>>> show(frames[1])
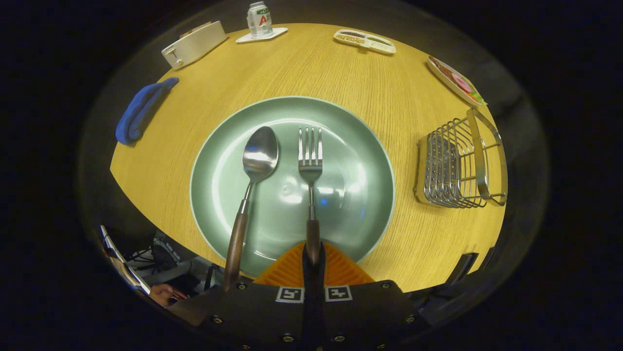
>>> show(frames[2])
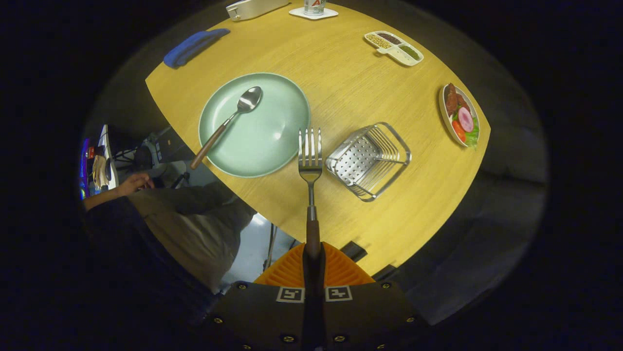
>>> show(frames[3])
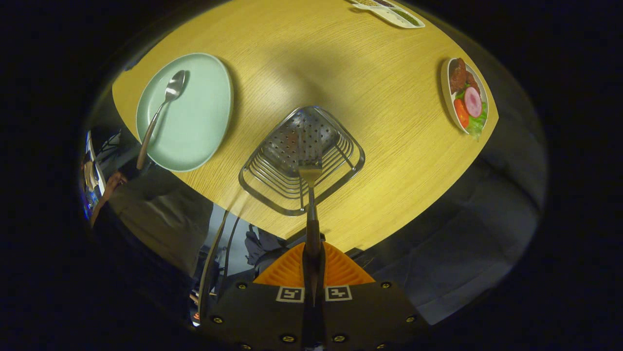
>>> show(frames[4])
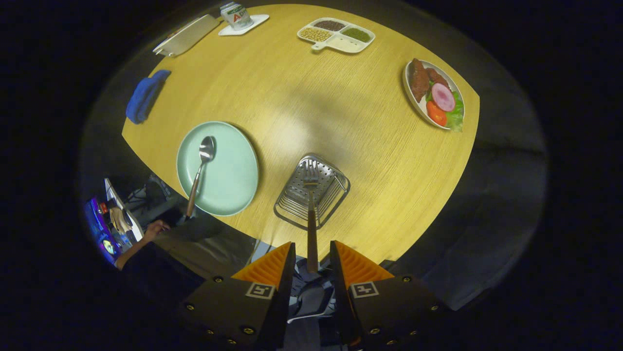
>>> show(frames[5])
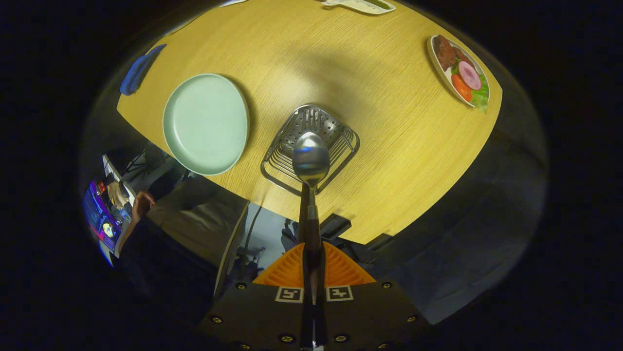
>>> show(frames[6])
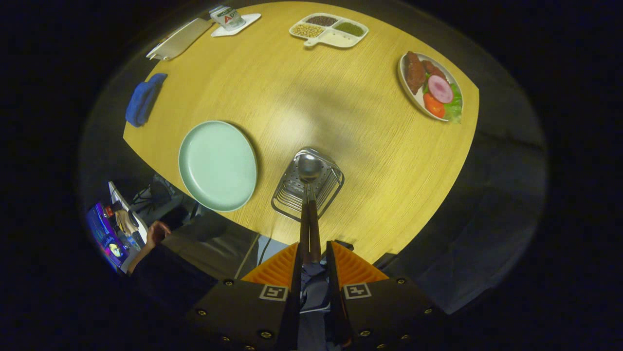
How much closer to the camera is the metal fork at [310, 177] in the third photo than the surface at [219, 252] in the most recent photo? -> 0.212 meters
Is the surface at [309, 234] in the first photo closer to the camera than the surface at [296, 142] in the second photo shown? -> Yes
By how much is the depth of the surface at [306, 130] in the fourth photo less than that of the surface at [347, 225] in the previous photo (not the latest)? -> 0.072 meters
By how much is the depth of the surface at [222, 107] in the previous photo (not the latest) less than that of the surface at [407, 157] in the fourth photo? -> 0.076 meters
